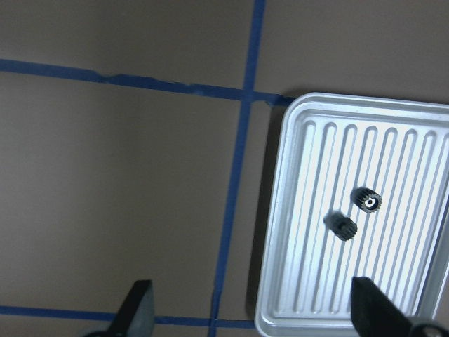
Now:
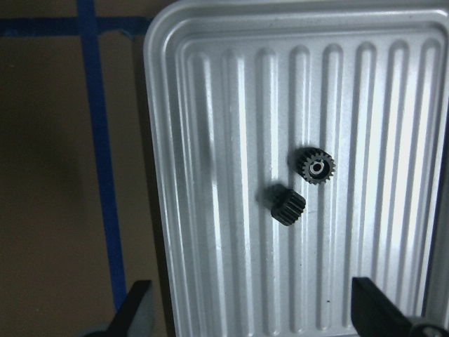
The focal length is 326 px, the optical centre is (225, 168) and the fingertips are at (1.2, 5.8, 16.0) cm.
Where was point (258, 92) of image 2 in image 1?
[341, 149]
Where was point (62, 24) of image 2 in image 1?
[232, 92]
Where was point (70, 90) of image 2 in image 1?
[225, 133]
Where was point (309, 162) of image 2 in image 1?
[366, 198]
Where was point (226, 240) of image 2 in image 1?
[301, 242]
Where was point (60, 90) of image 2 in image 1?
[219, 132]
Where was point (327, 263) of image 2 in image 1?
[362, 268]
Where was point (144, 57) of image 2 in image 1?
[282, 121]
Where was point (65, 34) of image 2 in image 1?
[232, 98]
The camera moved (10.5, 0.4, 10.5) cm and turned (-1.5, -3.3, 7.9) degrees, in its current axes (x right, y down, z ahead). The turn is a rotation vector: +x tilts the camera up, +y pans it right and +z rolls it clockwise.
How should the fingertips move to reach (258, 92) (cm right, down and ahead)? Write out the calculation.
In image 1: (341, 149)
Lens distortion: small
With the camera's turn undone = (341, 149) rotated by (1.5, 3.3, -7.9) degrees = (358, 122)
Parallax in x = 358 - 258 = 100 px
Pixels from centre = 358 - 225 = 133 px
Depth = (focal length * move right - pixels from centre * move ahead) / parallax = (326 * 10.5 - 133 * 10.5) / 100 = (3423 - 1396.5) / 100 = 2026.5 / 100 = 20.3 cm
Right of the camera = (x - centre x) * depth / focal length = (258 - 225) * 20.3 / 326 = 2.1 cm
Down from the camera = (y - centre y) * depth / focal length = (92 - 168) * 20.3 / 326 = -4.7 cm
Offset = (right, down, depth) - fingertips = (2.1, -4.7, 20.3) - (1.2, 5.8, 16.0) = (0.9, -10.5, 4.3) cm
Is that point where the fingertips would close? no
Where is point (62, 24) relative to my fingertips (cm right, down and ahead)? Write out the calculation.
In image 1: (232, 92)
Lens distortion: small
With the camera's turn undone = (232, 92) rotated by (1.5, 3.3, -7.9) degrees = (240, 81)
Parallax in x = 240 - 62 = 178 px
Pixels from centre = 240 - 225 = 15 px
Depth = (focal length * move right - pixels from centre * move ahead) / parallax = (326 * 10.5 - 15 * 10.5) / 178 = (3423 - 157.5) / 178 = 3265.5 / 178 = 18.3 cm
Right of the camera = (x - centre x) * depth / focal length = (62 - 225) * 18.3 / 326 = -9.2 cm
Down from the camera = (y - centre y) * depth / focal length = (24 - 168) * 18.3 / 326 = -8.1 cm
Offset = (right, down, depth) - fingertips = (-9.2, -8.1, 18.3) - (1.2, 5.8, 16.0) = (-10.4, -13.9, 2.3) cm
Is that point where the fingertips would close? no
